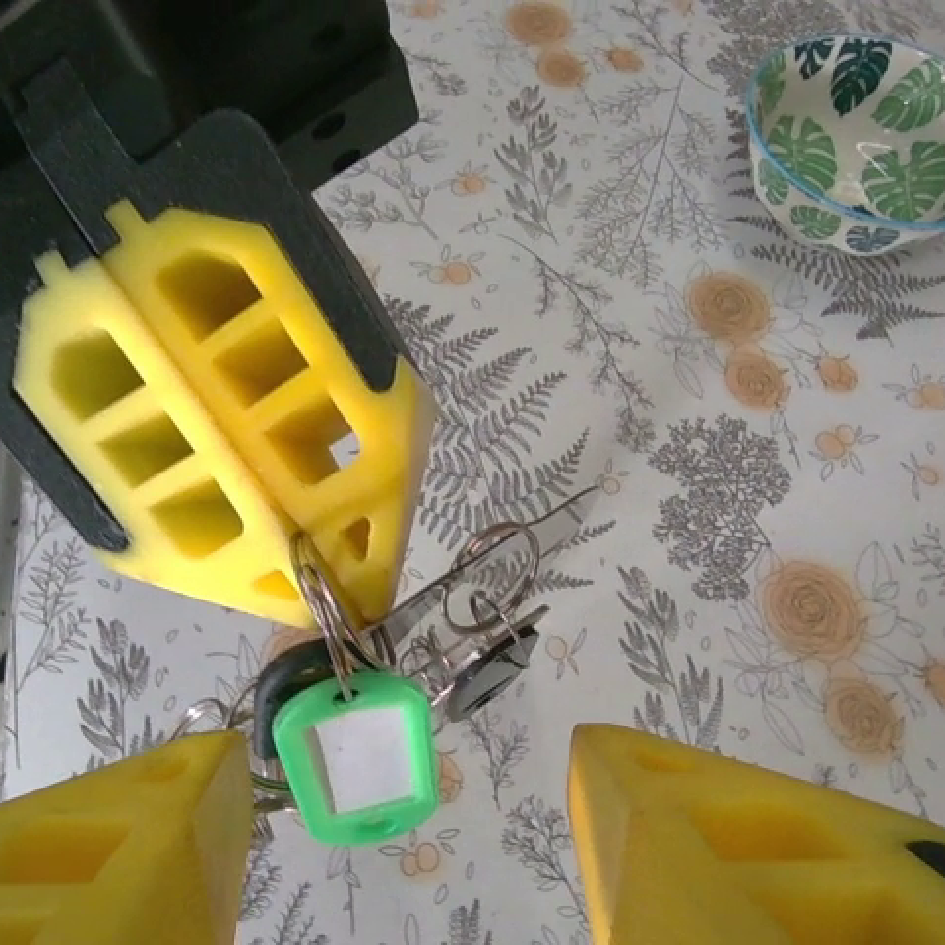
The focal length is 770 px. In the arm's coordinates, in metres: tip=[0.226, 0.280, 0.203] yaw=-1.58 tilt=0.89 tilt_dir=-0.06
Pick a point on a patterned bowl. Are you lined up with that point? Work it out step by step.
Patterned bowl: at (882, 148)
Going straight down, the gripper lands at: (405, 772)
Offset right in the picture ≈ 0.258 m
Offset up in the picture ≈ 0.305 m
Picture right, in the arm's axes = (cos(yaw), sin(yaw)) = (cos(-1.58), sin(-1.58)) = (-0.009, -1.000)
Picture up, in the arm's axes = (-sin(yaw), cos(yaw)) = (1.000, -0.009)
Move = offset right × picture right + offset up × picture up = 0.258 × (-0.009, -1.000) + 0.305 × (1.000, -0.009) = (0.303, -0.261) m
New position = tip + move = (0.226, 0.280) + (0.303, -0.261) = (0.529, 0.019) m
Distance to move = √(0.303² + (-0.261)²) = 0.400 m
Lined up (within 0.02 m)? 0.400 ≥ 0.02, so no
